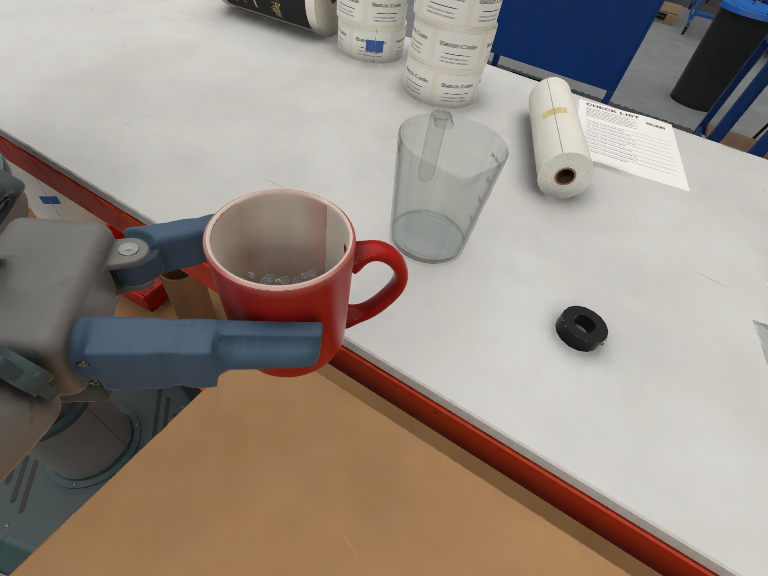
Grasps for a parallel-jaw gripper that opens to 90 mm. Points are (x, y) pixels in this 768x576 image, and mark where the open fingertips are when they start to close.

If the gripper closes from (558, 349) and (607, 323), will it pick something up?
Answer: Yes

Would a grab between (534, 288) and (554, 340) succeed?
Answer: No

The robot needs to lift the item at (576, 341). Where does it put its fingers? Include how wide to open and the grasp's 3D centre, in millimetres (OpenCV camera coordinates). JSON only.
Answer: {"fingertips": [[551, 311], [607, 351]], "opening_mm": 72, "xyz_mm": [224, 50, 450]}

